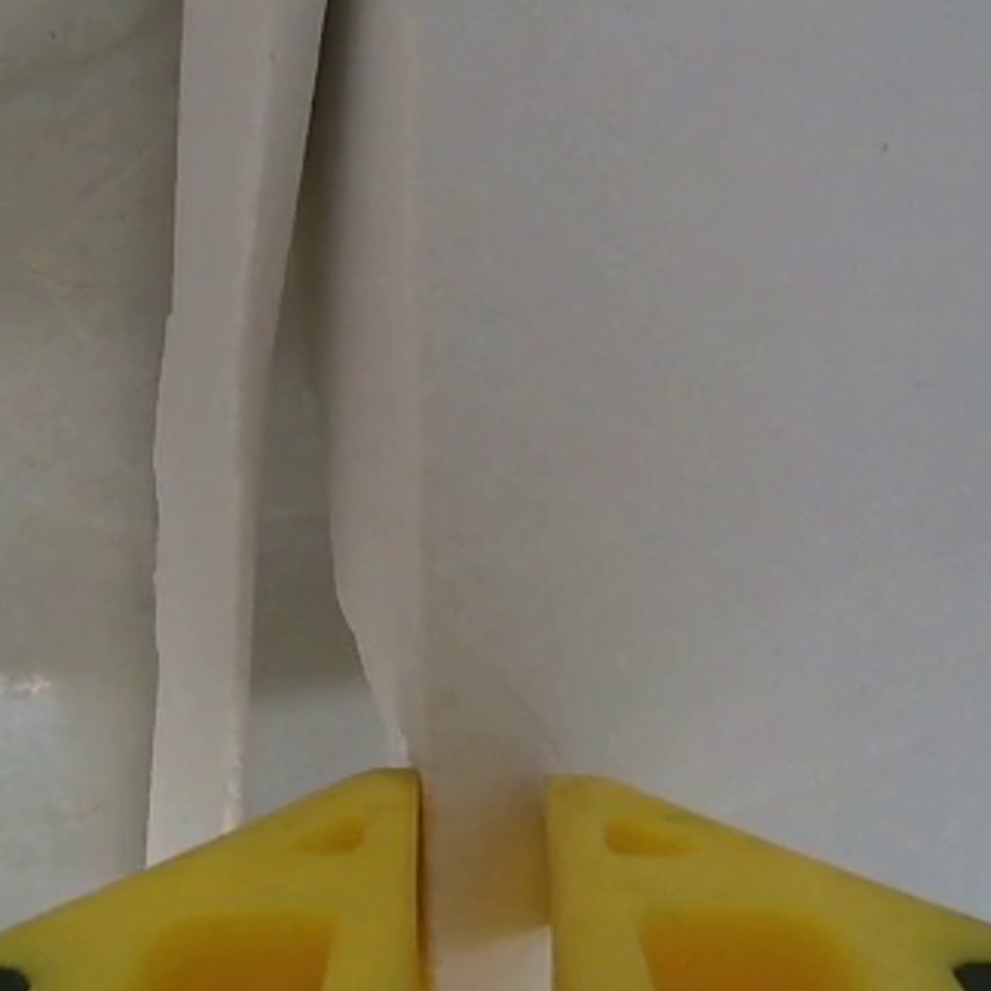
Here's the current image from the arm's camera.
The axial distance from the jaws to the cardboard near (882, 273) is 5.1 cm.
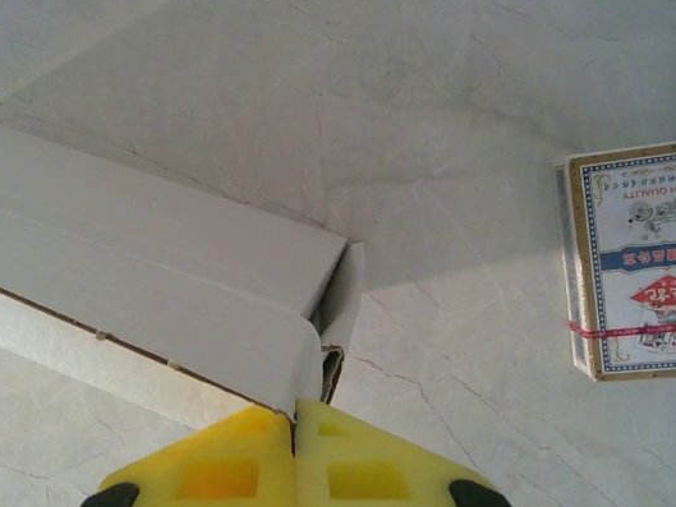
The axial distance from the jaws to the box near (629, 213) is 10.5 cm.
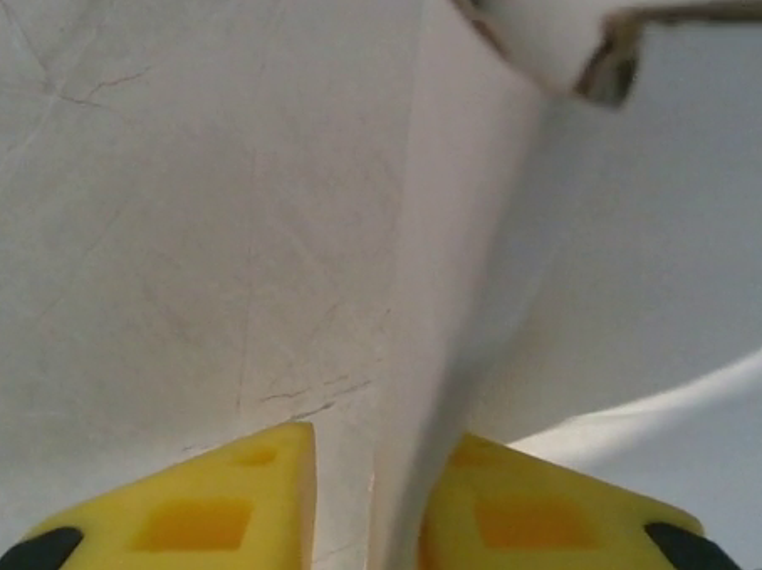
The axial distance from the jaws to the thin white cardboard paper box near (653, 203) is 5.0 cm.
